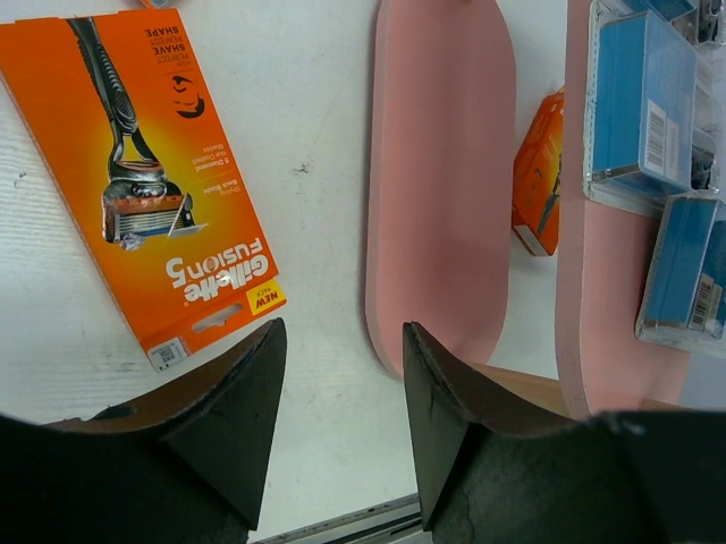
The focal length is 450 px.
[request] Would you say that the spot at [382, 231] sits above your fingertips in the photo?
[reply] yes
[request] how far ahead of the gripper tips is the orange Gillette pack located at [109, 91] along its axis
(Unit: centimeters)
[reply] 15.0 centimeters
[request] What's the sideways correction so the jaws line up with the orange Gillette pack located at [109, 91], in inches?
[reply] left 5.4 inches
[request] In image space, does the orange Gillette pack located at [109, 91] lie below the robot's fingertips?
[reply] no
